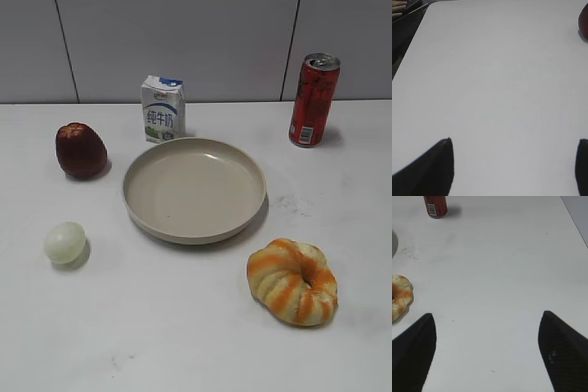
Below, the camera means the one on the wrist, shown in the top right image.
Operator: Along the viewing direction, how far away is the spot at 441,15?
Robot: Approx. 26.4 inches.
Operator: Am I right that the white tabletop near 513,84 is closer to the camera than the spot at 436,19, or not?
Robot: Yes.
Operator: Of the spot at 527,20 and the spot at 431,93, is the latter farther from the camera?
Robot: No.
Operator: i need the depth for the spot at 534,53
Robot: Approx. 19.8 inches.
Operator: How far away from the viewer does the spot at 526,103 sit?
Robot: Approx. 16.4 inches.
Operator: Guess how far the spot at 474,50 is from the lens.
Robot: Approx. 21.3 inches.
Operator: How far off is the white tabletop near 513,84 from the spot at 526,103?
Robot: Approx. 2.2 inches.
